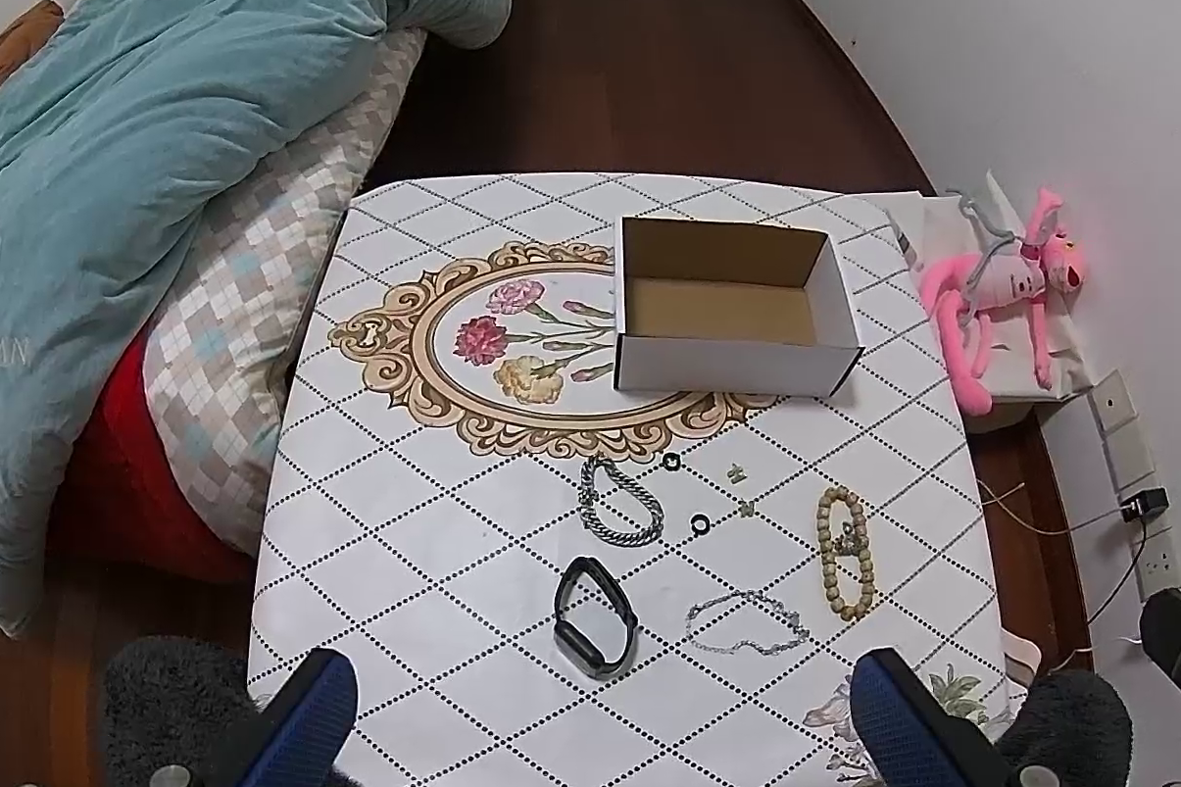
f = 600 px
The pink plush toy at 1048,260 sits 71 cm from the camera.
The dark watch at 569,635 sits 38 cm from the camera.
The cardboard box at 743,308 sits 49 cm from the camera.
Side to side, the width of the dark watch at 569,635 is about 7 cm.
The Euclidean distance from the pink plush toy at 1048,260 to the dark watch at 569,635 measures 92 cm.
